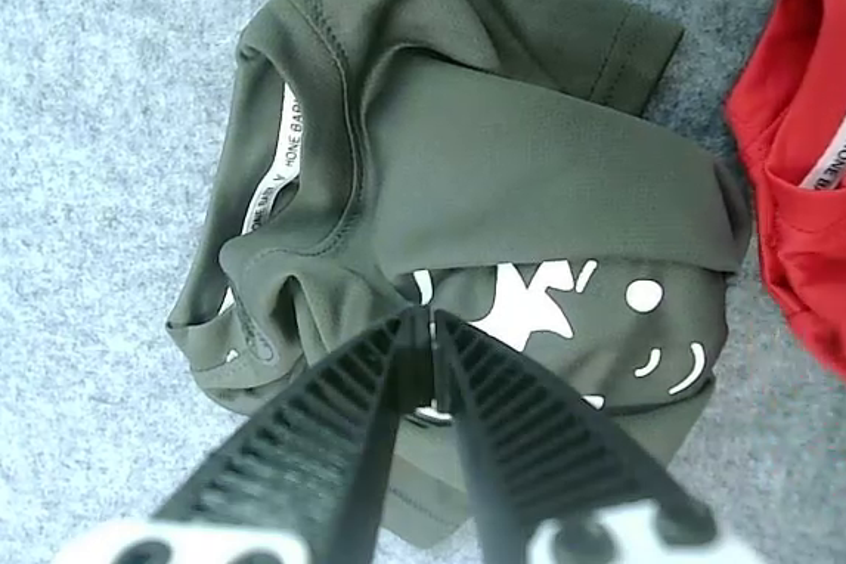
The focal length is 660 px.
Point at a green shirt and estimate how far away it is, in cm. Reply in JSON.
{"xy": [487, 138], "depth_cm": 19.7}
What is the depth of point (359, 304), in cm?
20.6
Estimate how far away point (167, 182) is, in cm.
25.1
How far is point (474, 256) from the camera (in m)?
0.198
